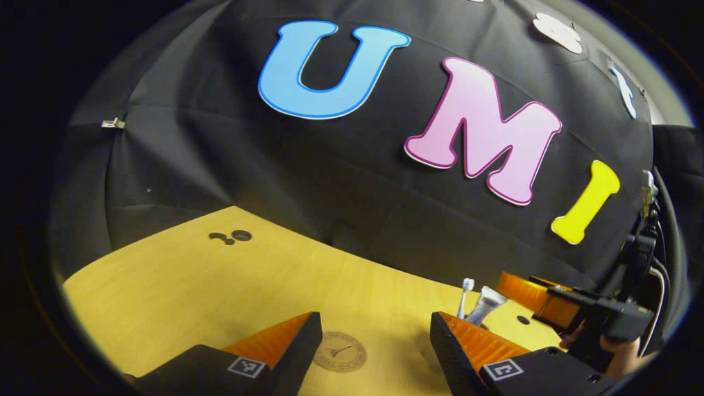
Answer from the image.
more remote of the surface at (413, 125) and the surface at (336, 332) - The surface at (413, 125).
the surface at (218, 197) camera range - 23.5 inches.
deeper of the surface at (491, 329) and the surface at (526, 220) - The surface at (526, 220).
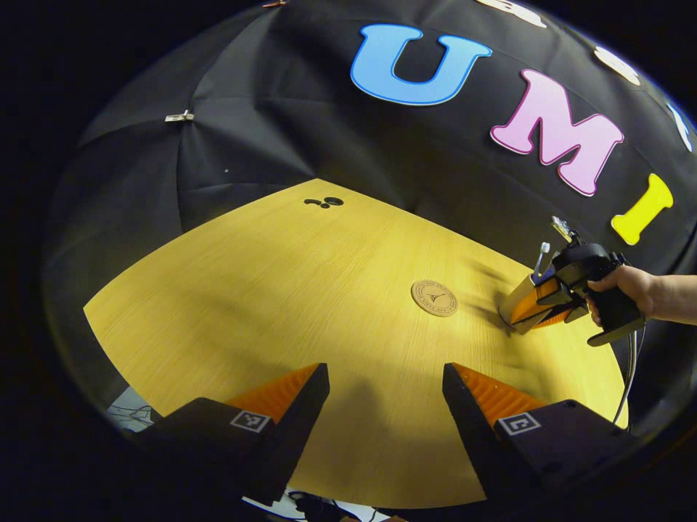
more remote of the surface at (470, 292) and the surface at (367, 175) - The surface at (367, 175).
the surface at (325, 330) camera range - 10.6 inches.
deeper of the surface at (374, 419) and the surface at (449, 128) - The surface at (449, 128).
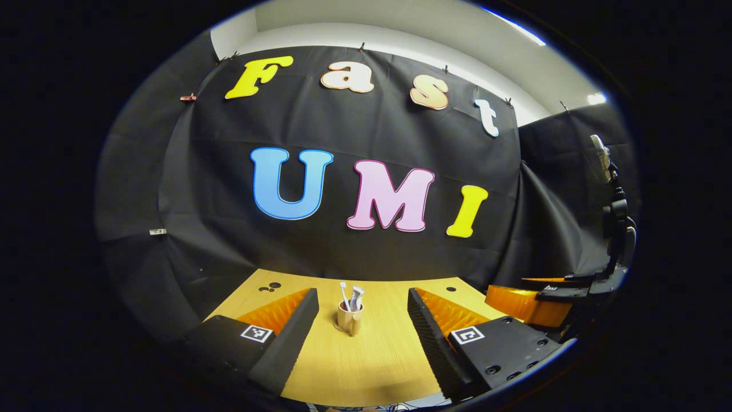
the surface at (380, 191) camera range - 29.4 inches.
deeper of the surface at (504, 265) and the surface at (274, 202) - The surface at (504, 265).
